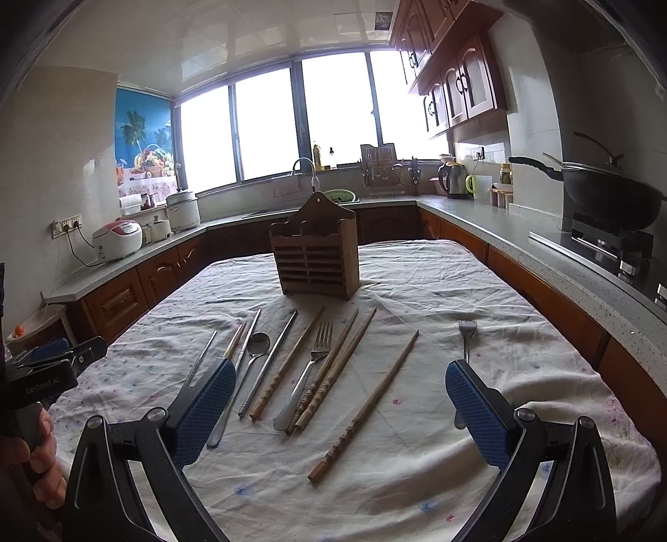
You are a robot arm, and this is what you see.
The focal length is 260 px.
camera-to-surface at (354, 107) distance ... 190 centimeters.
measured distance the surface at (409, 172) to the surface at (351, 238) ... 158 centimeters.
the surface at (409, 172) depth from viewpoint ... 173 centimeters.
